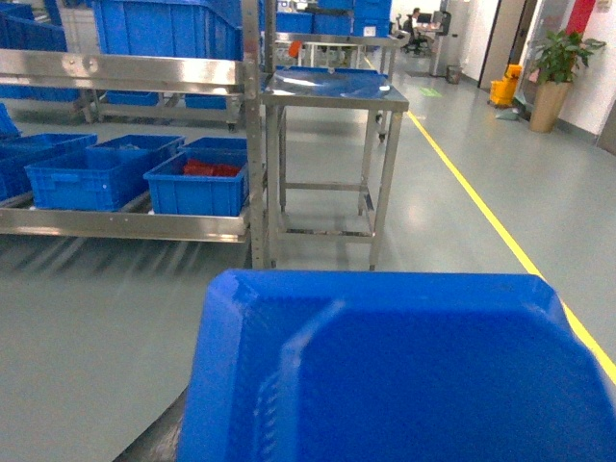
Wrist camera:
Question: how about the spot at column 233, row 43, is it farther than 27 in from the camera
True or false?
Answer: true

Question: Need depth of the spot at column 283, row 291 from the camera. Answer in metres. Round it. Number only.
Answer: 0.08

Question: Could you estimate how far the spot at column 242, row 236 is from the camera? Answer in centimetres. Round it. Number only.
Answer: 153

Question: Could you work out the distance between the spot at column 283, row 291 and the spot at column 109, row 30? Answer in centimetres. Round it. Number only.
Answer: 138

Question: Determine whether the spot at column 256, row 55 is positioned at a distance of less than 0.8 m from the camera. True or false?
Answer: false

